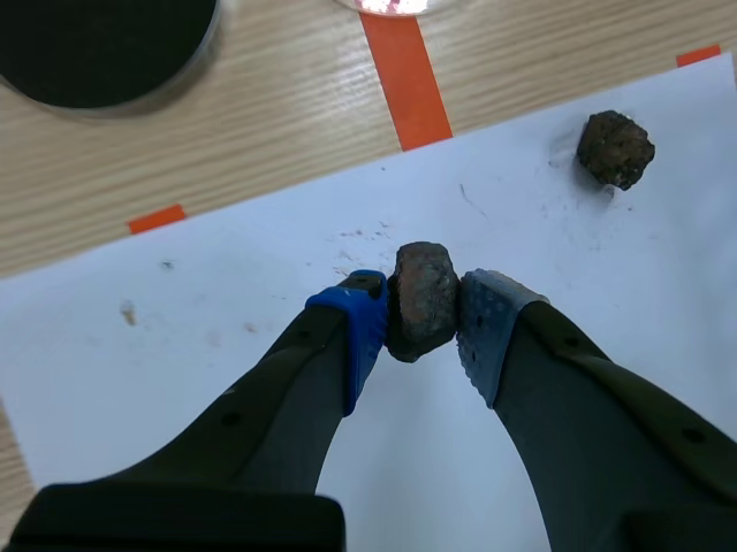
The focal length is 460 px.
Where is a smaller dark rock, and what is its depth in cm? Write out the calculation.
Location: (615, 147)
Edge pixels: (583, 130), (644, 169)
Apparent span = sqrt((644 - 583)**2 + (169 - 130)**2) = 72 px
Physical span ~ 2.6 cm
Depth = focal length * physical span / apparent span = 460 * 2.6 / 72 = 16.6 cm
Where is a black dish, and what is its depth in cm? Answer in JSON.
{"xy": [104, 46], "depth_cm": 14.8}
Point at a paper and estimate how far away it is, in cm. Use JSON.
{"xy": [207, 368], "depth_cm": 16.1}
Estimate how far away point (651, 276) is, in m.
0.179
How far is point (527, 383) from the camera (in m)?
0.105
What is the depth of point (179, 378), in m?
0.161
